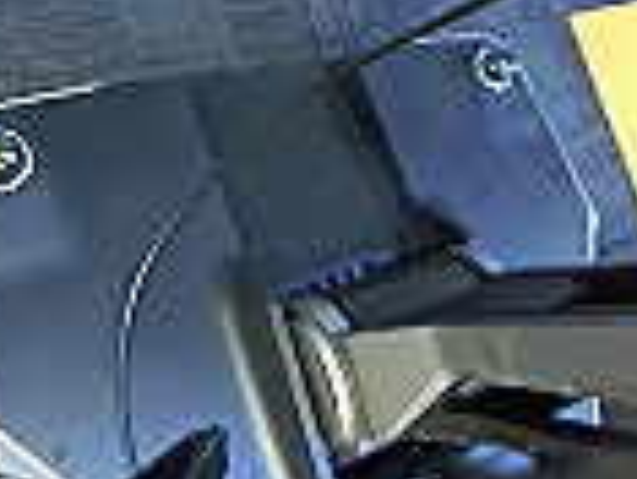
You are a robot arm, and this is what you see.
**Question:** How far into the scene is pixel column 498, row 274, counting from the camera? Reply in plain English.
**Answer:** That's 392 mm.

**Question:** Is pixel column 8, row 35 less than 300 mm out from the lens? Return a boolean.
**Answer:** False

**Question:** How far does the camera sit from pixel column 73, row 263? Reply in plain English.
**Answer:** The depth is 374 mm.

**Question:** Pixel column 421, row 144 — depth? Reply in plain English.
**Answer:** It's roughly 537 mm from the lens.

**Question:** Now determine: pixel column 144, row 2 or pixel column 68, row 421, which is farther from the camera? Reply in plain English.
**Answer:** It would be pixel column 144, row 2.

